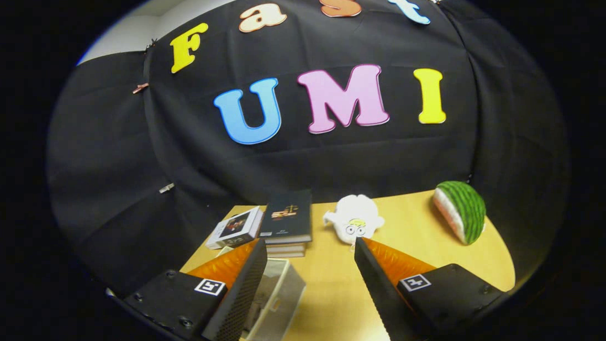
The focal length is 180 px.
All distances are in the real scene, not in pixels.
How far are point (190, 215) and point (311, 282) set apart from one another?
938 mm

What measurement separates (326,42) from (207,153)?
0.83 metres

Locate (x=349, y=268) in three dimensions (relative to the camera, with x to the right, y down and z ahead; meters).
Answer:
(0.134, 0.329, 0.446)

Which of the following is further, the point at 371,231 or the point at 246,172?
the point at 246,172

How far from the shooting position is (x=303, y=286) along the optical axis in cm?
39.9

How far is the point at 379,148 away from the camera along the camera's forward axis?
0.77m

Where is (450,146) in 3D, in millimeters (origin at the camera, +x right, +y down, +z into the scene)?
(753, -140, 696)

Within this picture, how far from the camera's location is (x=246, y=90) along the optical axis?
2.342 feet

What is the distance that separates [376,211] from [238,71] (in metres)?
0.87

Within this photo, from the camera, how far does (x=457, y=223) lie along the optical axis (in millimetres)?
363

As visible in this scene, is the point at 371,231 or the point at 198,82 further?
the point at 198,82

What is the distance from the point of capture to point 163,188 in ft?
2.79

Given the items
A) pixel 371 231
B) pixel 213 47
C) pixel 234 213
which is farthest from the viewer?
pixel 234 213

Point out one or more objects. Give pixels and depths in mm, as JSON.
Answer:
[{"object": "watermelon slice", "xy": [461, 211], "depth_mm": 360}, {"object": "white soft toy", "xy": [354, 219], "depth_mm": 530}, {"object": "pale storage box", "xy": [279, 300], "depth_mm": 262}, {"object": "yellow table", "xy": [335, 300], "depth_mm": 346}]

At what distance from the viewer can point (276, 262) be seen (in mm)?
346

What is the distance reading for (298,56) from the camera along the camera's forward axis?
0.62 meters

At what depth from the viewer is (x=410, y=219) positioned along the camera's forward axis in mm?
558

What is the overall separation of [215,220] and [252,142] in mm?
655
